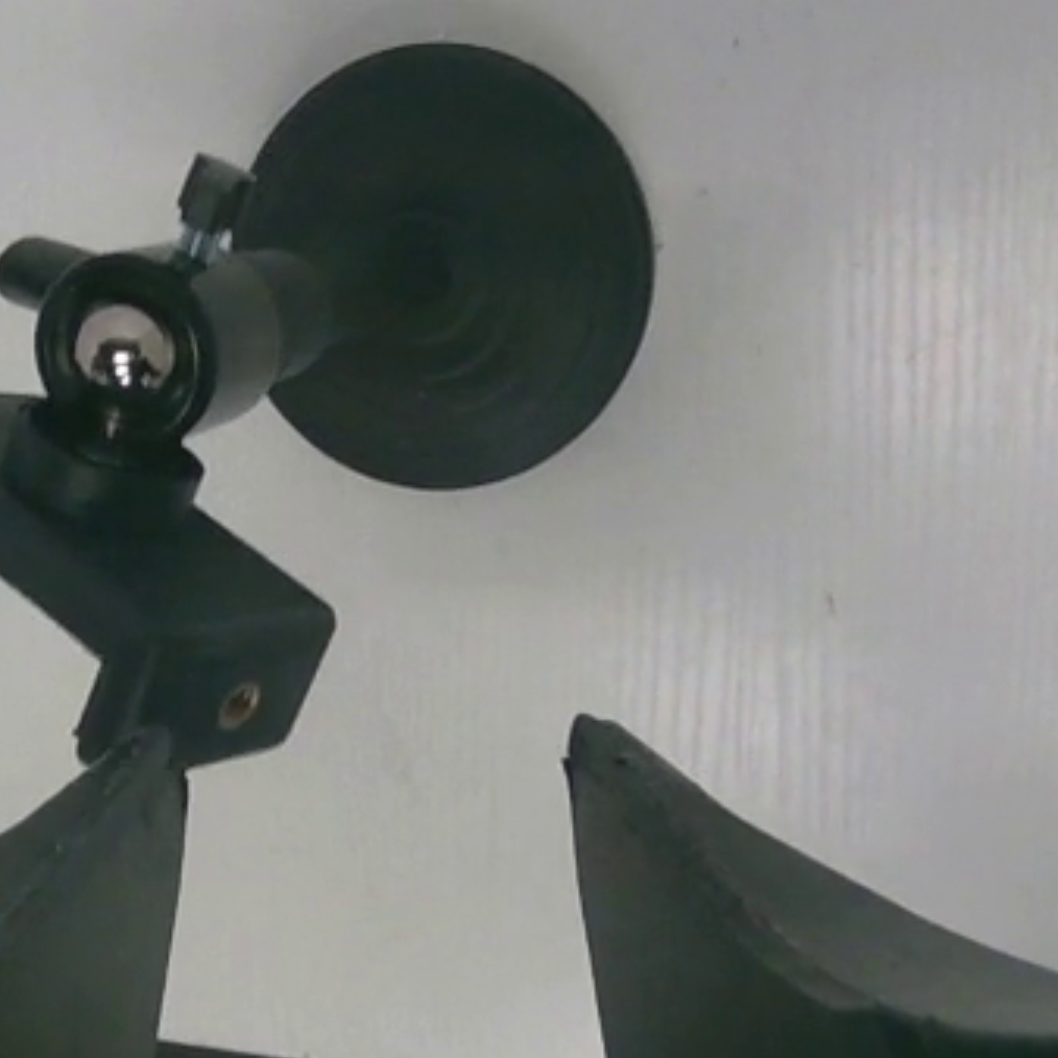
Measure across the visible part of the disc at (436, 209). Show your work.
Real size ~ 10.9 cm
Endpoints: (398, 51), (502, 477)
Size in pixels = sqrt((502 - 398)**2 + (477 - 51)**2) = 439 px
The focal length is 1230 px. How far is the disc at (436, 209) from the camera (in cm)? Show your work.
Distance = focal length * real size / size in pixels = 1230 * 10.9 / 439 = 30.5 cm
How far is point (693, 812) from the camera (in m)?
0.109
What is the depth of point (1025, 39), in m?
0.268
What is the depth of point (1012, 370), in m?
0.287
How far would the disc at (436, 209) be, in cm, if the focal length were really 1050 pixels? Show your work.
Distance = focal length * real size / size in pixels = 1050 * 10.9 / 439 = 26.1 cm
